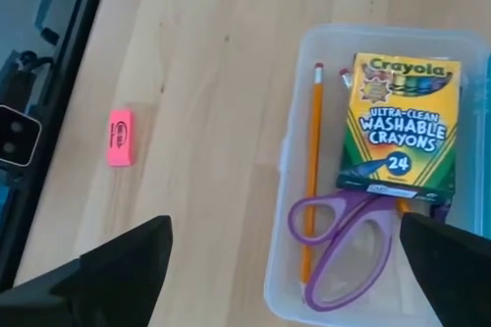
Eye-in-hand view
How would you describe where the yellow-green crayon box at (399, 121) is, relative to the fingers, on all three gripper axes, in inches? No need to be exact. Write numbers in words. Answer: Right: three inches, then up: one inch, then forward: four inches.
Would the gripper have to move left or right to meet the orange pencil at (313, 166)? Answer: Right.
up/down in my cam frame to face the purple-handled scissors at (343, 245) Answer: Down.
How far must I push the gripper forward so the fingertips line up with the orange pencil at (313, 166), in inches? No need to be exact. Write numbers in words. Answer: Six inches.
